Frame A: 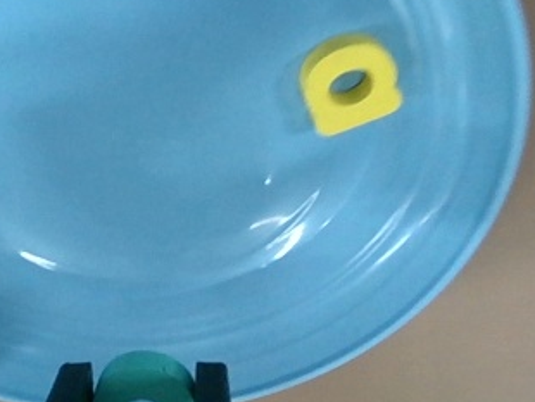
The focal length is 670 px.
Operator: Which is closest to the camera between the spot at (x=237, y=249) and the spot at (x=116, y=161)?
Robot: The spot at (x=116, y=161).
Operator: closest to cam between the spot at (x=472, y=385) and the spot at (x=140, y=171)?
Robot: The spot at (x=140, y=171).
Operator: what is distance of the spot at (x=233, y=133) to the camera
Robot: Roughly 0.181 m.
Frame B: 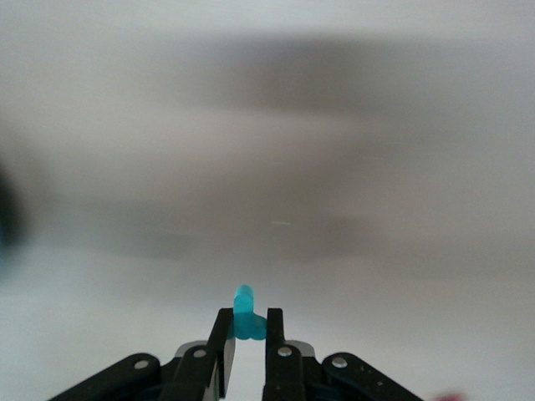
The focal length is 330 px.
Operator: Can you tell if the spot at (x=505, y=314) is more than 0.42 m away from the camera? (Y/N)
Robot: N.
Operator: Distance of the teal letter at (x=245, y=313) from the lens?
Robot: Roughly 0.155 m.
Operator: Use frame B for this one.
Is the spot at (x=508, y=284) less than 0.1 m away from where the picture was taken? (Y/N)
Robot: N.
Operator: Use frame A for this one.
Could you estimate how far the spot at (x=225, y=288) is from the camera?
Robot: Roughly 0.216 m.
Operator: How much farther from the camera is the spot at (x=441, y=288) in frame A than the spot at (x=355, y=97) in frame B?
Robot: 0.034 m.
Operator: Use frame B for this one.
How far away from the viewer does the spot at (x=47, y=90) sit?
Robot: Roughly 0.178 m.
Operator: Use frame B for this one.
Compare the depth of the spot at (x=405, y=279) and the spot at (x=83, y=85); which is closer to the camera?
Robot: The spot at (x=83, y=85).
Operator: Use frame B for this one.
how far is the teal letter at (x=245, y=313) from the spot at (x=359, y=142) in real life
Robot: Roughly 0.112 m.
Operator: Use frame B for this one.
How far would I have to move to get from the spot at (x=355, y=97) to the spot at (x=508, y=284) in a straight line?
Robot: Roughly 0.181 m.
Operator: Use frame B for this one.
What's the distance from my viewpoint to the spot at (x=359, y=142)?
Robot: Roughly 0.184 m.
